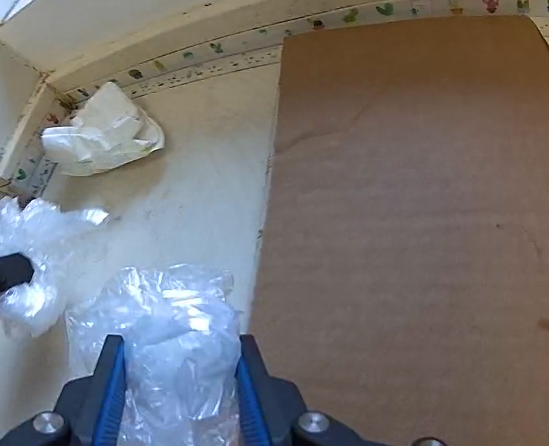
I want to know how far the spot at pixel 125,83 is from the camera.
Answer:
about 0.314 m
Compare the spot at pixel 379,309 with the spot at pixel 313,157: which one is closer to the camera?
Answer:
the spot at pixel 379,309
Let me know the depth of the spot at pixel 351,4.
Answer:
about 0.226 m
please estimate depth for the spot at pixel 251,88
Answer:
about 0.255 m
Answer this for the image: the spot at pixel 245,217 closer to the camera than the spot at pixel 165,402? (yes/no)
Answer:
no
